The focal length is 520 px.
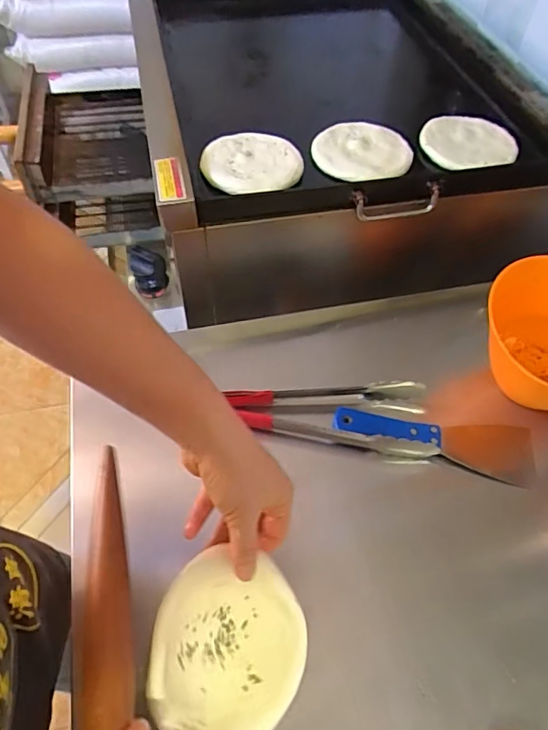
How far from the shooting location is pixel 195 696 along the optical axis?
377mm

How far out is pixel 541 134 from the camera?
69.8cm

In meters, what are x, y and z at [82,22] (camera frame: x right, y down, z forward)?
(-0.587, -1.051, 1.578)

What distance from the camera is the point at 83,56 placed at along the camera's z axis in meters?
1.632

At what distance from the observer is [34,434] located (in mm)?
1375

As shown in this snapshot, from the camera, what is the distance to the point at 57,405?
1.422m

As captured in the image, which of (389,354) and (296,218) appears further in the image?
(389,354)

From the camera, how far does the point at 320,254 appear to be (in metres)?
0.675

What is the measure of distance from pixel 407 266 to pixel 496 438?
26.4 cm

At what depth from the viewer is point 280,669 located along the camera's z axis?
1.278ft

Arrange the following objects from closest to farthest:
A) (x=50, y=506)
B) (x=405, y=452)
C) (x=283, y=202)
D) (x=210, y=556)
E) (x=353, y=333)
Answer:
1. (x=210, y=556)
2. (x=405, y=452)
3. (x=283, y=202)
4. (x=353, y=333)
5. (x=50, y=506)

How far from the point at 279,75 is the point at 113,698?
830 mm

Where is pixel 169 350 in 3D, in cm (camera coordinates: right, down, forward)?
(-7.0, -1.0, 34.6)

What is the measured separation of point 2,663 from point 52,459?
1030mm

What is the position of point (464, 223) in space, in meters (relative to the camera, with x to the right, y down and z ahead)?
(0.254, -0.189, 0.687)

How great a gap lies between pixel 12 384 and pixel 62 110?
82.9cm

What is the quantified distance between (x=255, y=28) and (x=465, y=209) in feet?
1.953

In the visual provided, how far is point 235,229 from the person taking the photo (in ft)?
2.049

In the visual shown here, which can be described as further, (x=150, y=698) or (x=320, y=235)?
(x=320, y=235)

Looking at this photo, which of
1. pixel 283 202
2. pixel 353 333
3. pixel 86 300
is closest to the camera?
pixel 86 300

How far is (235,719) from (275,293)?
48.9cm

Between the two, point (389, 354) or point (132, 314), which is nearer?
point (132, 314)

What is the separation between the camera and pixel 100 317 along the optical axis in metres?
0.329
